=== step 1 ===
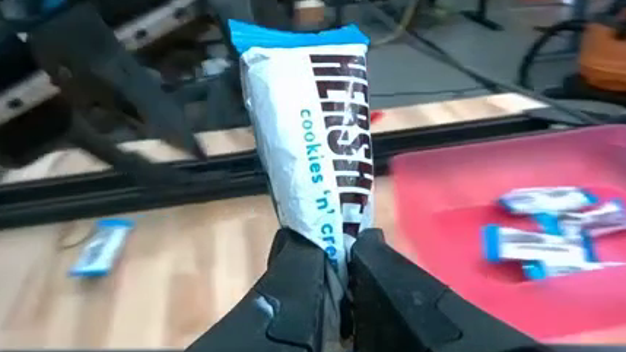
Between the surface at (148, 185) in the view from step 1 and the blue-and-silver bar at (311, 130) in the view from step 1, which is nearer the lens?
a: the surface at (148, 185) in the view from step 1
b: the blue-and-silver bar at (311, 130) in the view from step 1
b: the blue-and-silver bar at (311, 130) in the view from step 1
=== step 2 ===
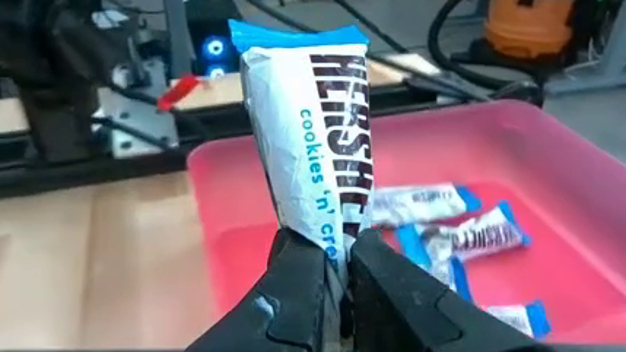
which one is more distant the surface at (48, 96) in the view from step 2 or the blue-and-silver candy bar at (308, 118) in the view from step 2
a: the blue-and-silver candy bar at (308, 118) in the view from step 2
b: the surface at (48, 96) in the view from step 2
b: the surface at (48, 96) in the view from step 2
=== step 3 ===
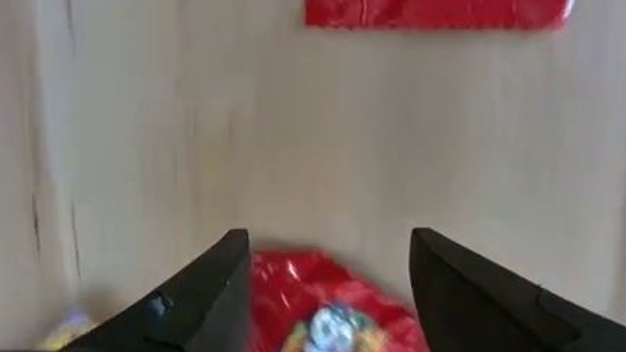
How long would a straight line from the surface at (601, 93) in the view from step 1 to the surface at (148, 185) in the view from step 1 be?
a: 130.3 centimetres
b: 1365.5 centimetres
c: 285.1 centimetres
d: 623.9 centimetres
c: 285.1 centimetres
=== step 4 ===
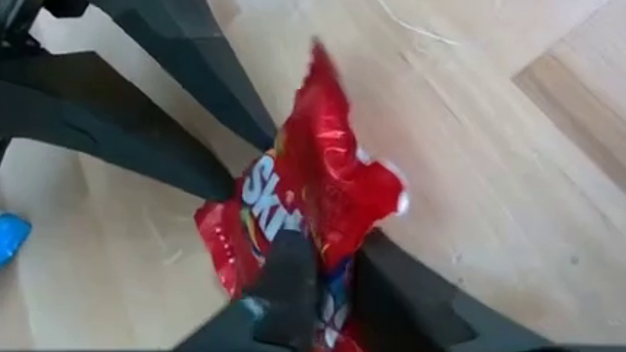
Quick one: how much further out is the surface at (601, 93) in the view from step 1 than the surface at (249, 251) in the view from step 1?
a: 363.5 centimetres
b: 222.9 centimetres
b: 222.9 centimetres
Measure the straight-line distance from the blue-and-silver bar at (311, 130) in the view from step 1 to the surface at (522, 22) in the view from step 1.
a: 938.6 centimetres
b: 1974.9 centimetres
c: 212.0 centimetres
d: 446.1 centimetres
d: 446.1 centimetres
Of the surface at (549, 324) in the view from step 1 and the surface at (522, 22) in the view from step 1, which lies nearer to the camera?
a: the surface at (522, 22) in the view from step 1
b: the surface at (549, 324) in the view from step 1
b: the surface at (549, 324) in the view from step 1
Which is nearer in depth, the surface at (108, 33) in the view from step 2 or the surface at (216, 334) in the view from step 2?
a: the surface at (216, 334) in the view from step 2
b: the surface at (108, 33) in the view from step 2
a: the surface at (216, 334) in the view from step 2
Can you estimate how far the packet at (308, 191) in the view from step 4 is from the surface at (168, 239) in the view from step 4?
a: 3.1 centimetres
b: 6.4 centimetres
b: 6.4 centimetres
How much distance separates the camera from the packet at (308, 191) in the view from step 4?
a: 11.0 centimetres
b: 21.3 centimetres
a: 11.0 centimetres
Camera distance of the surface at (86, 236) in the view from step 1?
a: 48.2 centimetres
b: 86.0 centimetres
a: 48.2 centimetres
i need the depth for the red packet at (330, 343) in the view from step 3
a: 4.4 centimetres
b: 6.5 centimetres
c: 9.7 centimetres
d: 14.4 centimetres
d: 14.4 centimetres
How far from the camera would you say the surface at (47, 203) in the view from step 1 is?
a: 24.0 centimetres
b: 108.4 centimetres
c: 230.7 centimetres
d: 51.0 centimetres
d: 51.0 centimetres
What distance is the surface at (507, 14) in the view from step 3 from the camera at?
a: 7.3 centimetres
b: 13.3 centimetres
b: 13.3 centimetres
